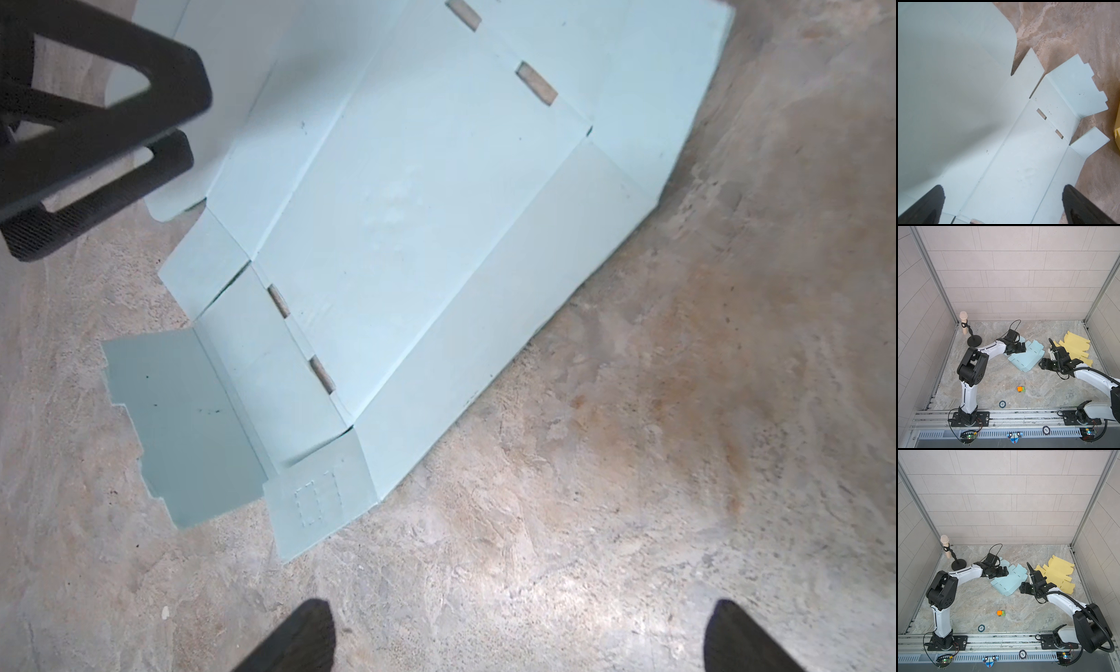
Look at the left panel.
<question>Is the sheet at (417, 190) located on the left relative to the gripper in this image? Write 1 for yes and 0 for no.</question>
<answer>1</answer>
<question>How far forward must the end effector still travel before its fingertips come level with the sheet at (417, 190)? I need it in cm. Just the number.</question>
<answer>13.6</answer>
